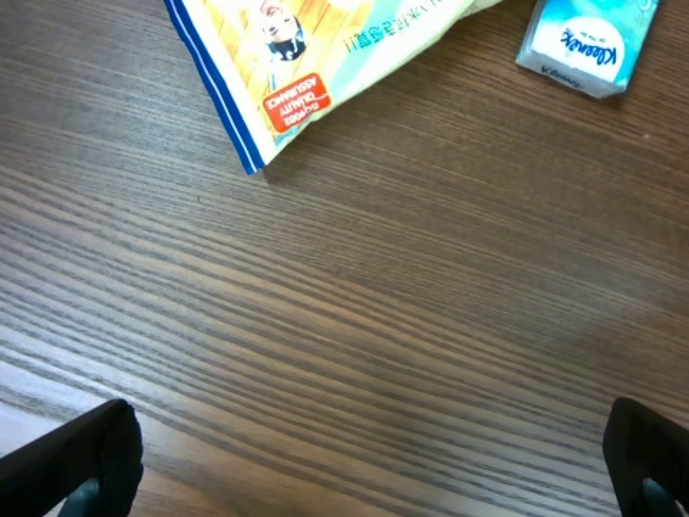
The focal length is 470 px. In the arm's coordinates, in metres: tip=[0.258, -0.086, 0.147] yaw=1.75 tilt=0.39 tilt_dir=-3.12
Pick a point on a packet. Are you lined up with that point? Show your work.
Packet: at (290, 55)
Going straight down, the gripper lands at: (352, 300)
Offset right in the picture ~ -0.028 m
Offset up in the picture ~ 0.114 m
Picture right, in the arm's axes = (cos(yaw), sin(yaw)) = (cos(1.75), sin(1.75)) = (-0.178, 0.984)
Picture up, in the arm's axes = (-sin(yaw), cos(yaw)) = (-0.984, -0.178)
Move = offset right * picture right + offset up * picture up = -0.028 * (-0.178, 0.984) + 0.114 * (-0.984, -0.178) = (-0.107, -0.048) m
Goal = tip + move = (0.258, -0.086) + (-0.107, -0.048) = (0.151, -0.134) m
Length of the move = sqrt((-0.107)**2 + (-0.048)**2) = 0.117 m
Lined up (within 0.02 m)? 0.117 >= 0.02, so no
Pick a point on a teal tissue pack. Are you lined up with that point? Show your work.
Teal tissue pack: at (587, 33)
Going straight down, the gripper lands at: (352, 300)
Offset right in the picture ~ 0.110 m
Offset up in the picture ~ 0.132 m
Picture right, in the arm's axes = (cos(yaw), sin(yaw)) = (cos(1.75), sin(1.75)) = (-0.178, 0.984)
Picture up, in the arm's axes = (-sin(yaw), cos(yaw)) = (-0.984, -0.178)
Move = offset right * picture right + offset up * picture up = 0.110 * (-0.178, 0.984) + 0.132 * (-0.984, -0.178) = (-0.149, 0.085) m
Goal = tip + move = (0.258, -0.086) + (-0.149, 0.085) = (0.109, -0.001) m
Length of the move = sqrt((-0.149)**2 + 0.085**2) = 0.172 m
Lined up (within 0.02 m)? 0.172 >= 0.02, so no
